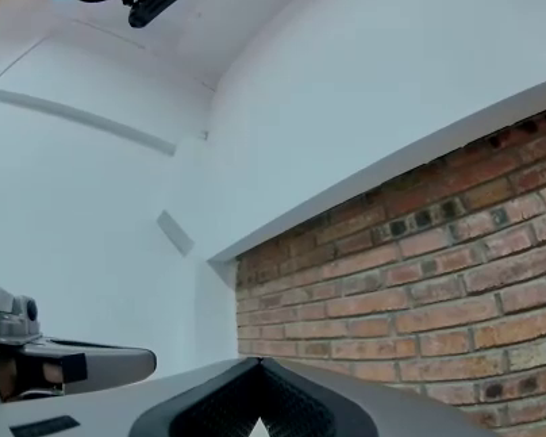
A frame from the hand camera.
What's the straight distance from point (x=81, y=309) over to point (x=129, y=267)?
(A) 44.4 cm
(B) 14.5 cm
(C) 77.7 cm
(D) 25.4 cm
(D) 25.4 cm
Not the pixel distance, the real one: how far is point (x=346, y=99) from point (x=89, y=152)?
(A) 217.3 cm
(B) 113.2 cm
(B) 113.2 cm
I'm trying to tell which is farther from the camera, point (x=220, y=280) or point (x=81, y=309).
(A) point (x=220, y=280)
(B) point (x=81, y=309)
(A) point (x=220, y=280)
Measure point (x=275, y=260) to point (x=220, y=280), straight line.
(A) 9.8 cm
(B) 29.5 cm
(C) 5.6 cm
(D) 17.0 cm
(B) 29.5 cm
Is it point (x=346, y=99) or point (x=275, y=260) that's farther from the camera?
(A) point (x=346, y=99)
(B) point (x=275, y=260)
(B) point (x=275, y=260)
